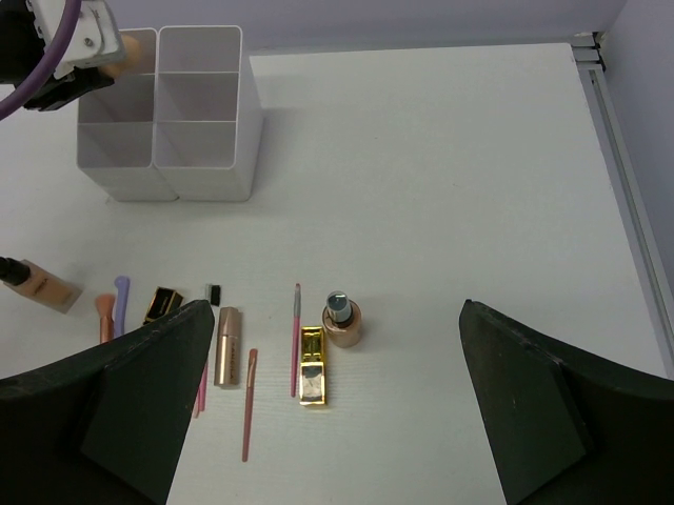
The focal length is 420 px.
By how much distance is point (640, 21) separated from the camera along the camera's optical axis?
1.738ft

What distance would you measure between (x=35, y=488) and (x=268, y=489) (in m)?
0.355

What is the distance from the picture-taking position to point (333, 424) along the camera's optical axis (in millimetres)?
393

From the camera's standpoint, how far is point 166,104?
18.59 inches

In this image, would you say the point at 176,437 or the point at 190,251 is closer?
the point at 176,437

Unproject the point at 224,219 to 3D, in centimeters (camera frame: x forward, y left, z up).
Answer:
(50.1, 13.1, 3.8)

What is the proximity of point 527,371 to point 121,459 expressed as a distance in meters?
0.093

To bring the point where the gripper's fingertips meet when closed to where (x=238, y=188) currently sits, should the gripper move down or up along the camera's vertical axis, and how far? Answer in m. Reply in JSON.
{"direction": "up", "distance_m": 0.093}

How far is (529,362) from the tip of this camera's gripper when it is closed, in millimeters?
71

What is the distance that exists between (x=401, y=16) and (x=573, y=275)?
0.428 meters

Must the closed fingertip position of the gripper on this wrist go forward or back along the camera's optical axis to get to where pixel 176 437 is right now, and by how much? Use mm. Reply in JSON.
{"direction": "back", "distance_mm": 32}

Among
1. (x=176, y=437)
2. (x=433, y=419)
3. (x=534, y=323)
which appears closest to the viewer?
(x=176, y=437)

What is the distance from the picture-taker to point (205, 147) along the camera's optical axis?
49.1 cm

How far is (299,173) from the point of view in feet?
1.710

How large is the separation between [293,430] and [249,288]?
15.6 centimetres

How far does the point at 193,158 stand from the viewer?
0.511m

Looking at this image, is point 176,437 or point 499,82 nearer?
point 176,437

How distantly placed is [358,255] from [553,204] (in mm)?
231

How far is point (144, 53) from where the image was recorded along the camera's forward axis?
487 millimetres

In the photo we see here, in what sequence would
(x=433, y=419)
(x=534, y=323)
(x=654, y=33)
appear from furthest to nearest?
(x=654, y=33) → (x=534, y=323) → (x=433, y=419)

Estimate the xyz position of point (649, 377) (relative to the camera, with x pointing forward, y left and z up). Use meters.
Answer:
(0.078, -0.060, -0.024)

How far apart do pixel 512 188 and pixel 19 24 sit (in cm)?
49.6

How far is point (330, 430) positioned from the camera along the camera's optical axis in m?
0.391

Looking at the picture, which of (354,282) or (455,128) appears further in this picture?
(455,128)

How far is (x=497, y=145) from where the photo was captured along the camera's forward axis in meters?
0.513

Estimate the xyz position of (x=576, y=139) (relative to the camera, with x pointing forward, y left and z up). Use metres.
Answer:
(0.507, -0.301, 0.138)

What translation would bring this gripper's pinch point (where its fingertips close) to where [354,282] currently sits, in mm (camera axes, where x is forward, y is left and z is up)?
(303, -23, -14)
